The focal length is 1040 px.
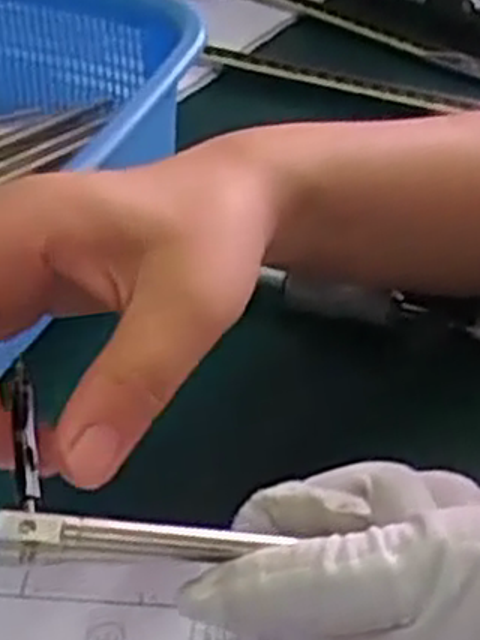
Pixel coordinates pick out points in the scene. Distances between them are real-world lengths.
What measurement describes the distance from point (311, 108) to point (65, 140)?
15.3 cm

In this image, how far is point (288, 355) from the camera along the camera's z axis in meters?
0.41

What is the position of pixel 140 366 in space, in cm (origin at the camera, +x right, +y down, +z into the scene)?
(-2.4, 1.1, 25.8)

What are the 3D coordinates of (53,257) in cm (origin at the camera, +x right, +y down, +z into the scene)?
(-4.5, -1.5, 25.8)

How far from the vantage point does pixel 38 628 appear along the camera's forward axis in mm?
295

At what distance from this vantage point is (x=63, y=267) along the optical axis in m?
0.26

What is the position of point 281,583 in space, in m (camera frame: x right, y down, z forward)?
(0.009, 0.059, 0.233)

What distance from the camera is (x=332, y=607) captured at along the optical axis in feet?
0.76

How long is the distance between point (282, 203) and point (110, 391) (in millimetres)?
87

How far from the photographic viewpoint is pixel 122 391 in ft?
0.84

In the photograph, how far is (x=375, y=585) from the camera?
227 millimetres

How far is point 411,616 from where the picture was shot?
0.23 m

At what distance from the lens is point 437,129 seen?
357 mm

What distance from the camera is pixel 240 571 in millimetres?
237

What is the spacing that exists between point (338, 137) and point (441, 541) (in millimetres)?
152
